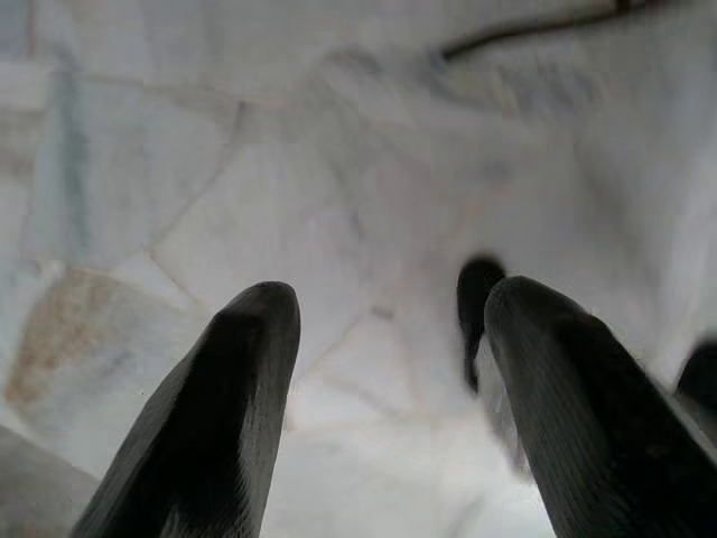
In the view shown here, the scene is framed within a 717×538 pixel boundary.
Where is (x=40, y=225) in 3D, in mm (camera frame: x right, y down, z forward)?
(-594, -78, 839)

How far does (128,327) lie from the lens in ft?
2.605

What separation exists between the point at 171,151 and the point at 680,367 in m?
0.864

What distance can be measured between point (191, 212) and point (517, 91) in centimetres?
54.9

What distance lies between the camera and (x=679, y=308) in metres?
0.619

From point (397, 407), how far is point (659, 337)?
380 millimetres

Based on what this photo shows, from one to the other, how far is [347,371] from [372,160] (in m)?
0.323

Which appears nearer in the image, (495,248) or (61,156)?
(495,248)

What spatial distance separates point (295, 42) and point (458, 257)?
0.452 metres

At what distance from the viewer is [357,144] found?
2.278 feet

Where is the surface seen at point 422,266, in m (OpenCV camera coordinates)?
(0.091, -0.002, 0.674)

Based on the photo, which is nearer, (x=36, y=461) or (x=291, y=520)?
(x=291, y=520)

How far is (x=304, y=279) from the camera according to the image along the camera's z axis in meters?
0.707

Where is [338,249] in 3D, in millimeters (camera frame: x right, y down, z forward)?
(-34, -28, 697)

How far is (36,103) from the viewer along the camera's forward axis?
0.861m

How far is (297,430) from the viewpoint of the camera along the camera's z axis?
711 mm

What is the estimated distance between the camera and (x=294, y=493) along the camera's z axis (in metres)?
0.713

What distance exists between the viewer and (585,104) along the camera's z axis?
2.094 ft

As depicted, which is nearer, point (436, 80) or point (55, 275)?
point (436, 80)

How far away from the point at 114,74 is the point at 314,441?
2.467 feet

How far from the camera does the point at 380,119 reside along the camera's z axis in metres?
0.689
